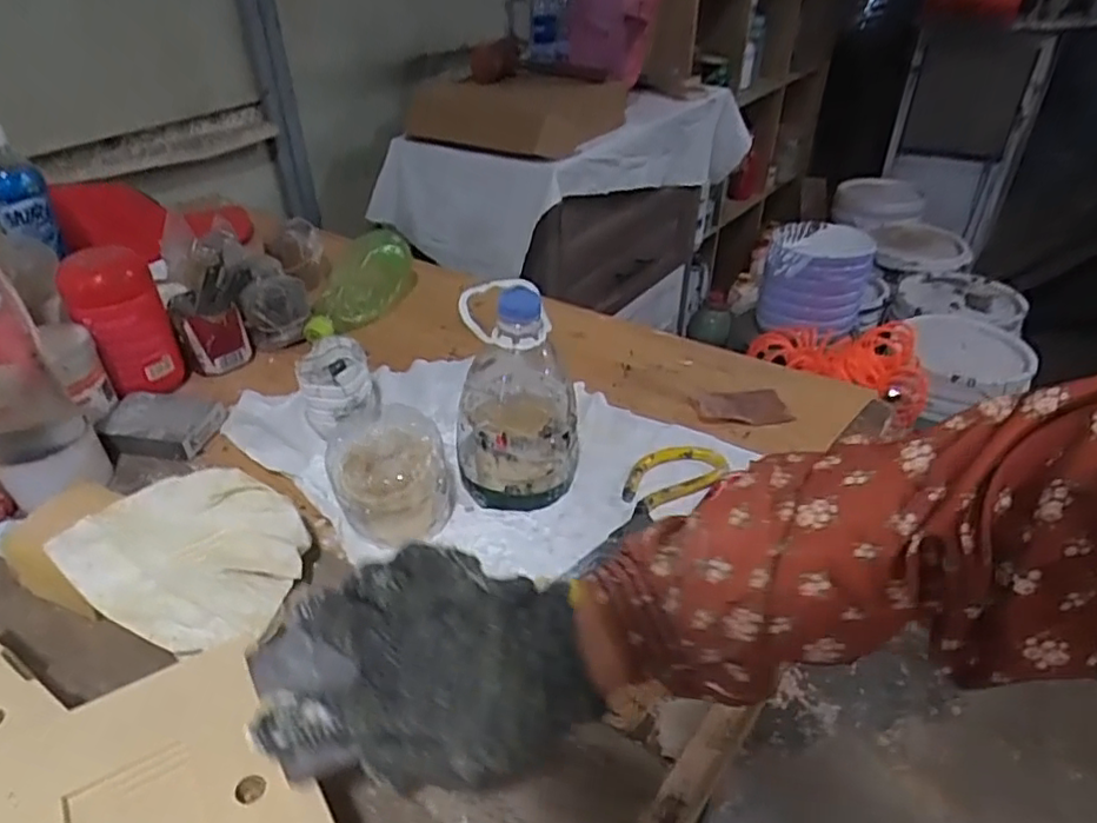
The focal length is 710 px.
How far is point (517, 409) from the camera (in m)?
0.52
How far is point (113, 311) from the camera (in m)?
0.67
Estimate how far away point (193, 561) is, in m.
0.48
